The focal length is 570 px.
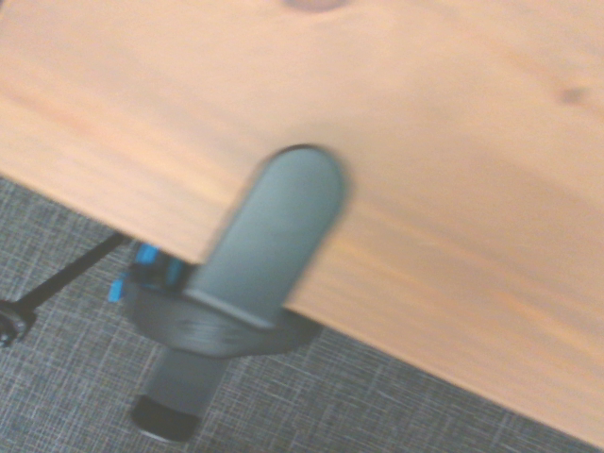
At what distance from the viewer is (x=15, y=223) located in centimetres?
93.8

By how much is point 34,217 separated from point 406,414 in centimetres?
71.0

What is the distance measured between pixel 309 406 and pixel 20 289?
51.9 cm

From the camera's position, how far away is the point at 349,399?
3.273 ft

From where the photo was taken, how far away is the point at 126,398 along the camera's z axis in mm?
973

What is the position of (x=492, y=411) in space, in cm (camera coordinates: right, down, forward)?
(33.3, 33.5, 101.8)

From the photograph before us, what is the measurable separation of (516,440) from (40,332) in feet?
2.761

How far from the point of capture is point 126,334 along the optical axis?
964 millimetres

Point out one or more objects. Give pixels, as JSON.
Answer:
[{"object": "hook", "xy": [273, 227]}]

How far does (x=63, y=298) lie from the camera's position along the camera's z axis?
0.953 metres

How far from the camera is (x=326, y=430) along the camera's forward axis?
3.276 feet

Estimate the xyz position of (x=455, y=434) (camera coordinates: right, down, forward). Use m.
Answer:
(0.268, 0.376, 1.017)

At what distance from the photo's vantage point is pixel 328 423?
3.274 ft

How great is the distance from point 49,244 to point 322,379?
50.8cm

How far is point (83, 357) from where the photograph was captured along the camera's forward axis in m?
0.962
